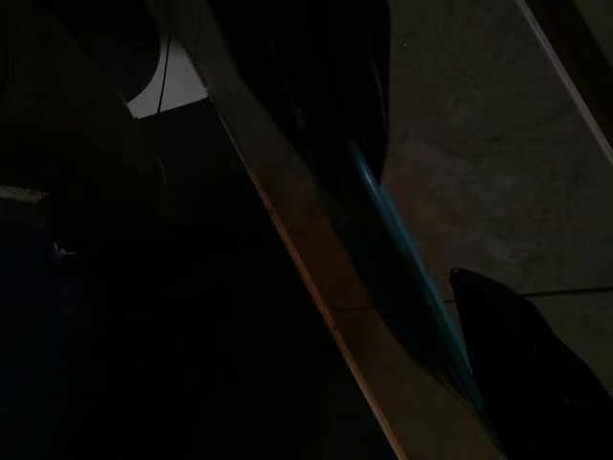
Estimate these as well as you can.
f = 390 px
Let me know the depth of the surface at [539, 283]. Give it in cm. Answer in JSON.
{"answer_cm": 27.9}
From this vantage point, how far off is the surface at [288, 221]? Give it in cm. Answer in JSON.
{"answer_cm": 77.2}
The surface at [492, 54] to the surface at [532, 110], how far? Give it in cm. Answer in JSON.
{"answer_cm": 4.3}
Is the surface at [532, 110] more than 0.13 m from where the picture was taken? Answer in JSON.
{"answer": true}
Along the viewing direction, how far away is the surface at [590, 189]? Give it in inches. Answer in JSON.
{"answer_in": 8.8}
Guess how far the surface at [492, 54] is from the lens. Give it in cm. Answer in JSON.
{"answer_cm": 23.9}
